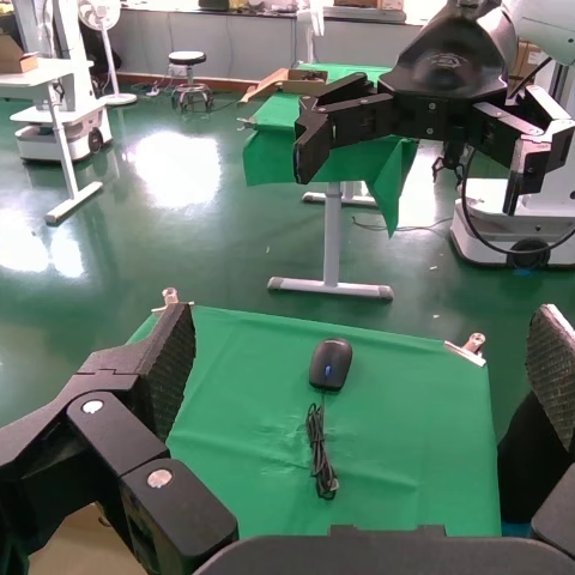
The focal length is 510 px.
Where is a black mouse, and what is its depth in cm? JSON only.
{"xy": [333, 352], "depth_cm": 81.9}
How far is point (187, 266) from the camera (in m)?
2.216
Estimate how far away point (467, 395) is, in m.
0.781
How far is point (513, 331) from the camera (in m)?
1.920
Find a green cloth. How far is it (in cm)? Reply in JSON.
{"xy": [411, 443], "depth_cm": 72.0}
